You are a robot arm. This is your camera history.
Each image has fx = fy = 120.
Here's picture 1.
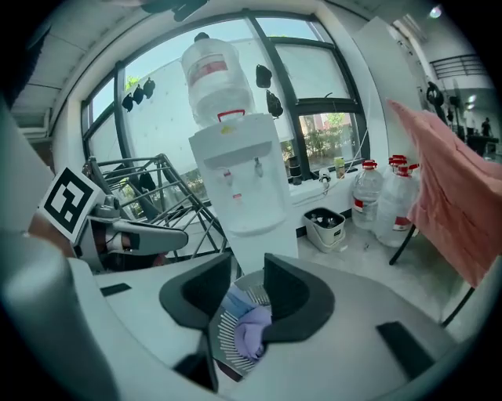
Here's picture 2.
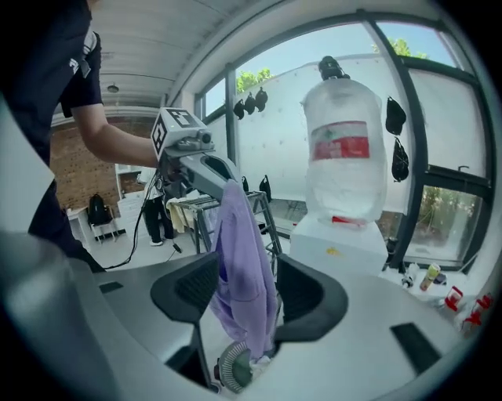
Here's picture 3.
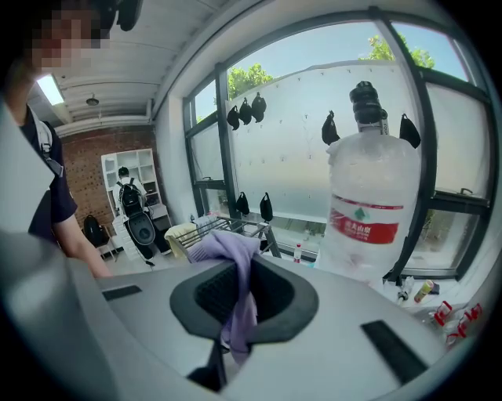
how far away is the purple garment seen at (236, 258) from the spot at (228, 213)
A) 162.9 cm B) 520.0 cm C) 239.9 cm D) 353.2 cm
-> A)
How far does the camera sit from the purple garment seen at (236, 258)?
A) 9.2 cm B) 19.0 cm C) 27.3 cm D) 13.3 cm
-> A)
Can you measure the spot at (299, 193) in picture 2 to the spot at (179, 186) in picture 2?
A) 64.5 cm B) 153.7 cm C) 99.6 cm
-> C)
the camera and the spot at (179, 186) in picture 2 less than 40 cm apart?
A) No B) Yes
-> B)
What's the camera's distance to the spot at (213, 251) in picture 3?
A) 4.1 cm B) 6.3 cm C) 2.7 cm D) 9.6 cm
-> D)
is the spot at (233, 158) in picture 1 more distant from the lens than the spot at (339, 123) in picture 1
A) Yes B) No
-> B)
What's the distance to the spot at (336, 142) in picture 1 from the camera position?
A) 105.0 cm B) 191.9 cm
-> A)
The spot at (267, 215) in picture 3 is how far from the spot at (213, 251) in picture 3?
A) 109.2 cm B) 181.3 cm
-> A)
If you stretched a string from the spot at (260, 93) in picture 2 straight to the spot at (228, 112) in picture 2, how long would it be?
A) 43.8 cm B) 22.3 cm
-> A)
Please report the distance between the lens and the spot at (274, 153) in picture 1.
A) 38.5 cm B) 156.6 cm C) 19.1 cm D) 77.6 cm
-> A)
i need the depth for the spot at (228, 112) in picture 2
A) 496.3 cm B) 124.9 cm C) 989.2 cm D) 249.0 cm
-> B)
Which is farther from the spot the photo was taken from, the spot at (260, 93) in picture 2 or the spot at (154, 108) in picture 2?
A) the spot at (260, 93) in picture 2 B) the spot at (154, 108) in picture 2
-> B)
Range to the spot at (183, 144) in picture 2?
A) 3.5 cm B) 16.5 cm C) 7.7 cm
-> B)
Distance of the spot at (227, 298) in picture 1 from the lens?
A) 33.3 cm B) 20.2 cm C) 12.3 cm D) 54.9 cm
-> A)
